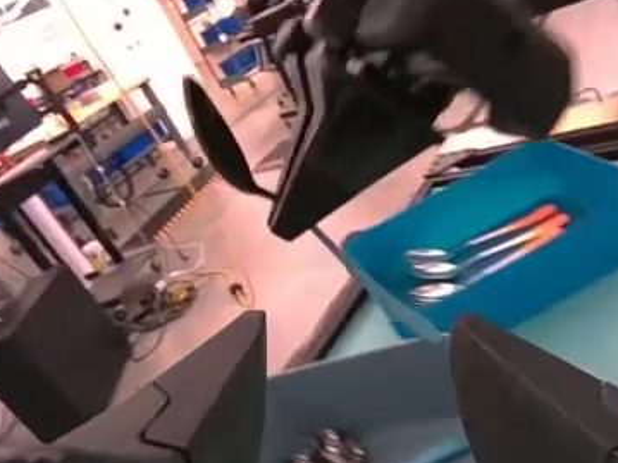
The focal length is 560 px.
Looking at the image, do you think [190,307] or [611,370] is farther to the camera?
[190,307]

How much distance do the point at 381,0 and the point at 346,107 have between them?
0.055 metres

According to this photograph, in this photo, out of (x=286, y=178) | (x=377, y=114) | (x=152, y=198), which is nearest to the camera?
(x=377, y=114)

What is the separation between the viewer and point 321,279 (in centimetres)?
256.3

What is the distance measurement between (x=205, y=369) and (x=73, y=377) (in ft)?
8.440

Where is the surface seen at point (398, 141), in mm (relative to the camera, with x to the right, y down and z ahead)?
(36, -36, 225)

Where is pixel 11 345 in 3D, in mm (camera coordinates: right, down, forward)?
(-1171, 447, 2175)

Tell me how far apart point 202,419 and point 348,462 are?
402mm

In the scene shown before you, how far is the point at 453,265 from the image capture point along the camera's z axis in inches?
23.53

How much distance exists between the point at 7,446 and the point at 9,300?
679 millimetres

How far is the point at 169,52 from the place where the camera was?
545.7cm

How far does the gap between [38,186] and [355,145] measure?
11.345ft

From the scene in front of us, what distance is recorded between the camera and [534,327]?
0.480 m

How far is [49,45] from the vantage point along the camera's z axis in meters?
4.768

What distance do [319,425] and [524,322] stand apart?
20.1 cm

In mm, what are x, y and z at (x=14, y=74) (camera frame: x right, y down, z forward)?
(-1738, -924, 3279)

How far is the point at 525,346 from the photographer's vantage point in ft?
0.287

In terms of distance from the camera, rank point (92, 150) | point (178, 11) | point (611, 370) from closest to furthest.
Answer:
point (611, 370) → point (92, 150) → point (178, 11)

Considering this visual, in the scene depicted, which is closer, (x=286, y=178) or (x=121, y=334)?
(x=286, y=178)

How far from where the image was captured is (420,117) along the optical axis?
215 mm

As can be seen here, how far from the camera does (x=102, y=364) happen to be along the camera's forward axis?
260.3 cm

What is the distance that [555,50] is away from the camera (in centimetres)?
15.9

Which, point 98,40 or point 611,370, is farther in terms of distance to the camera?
point 98,40
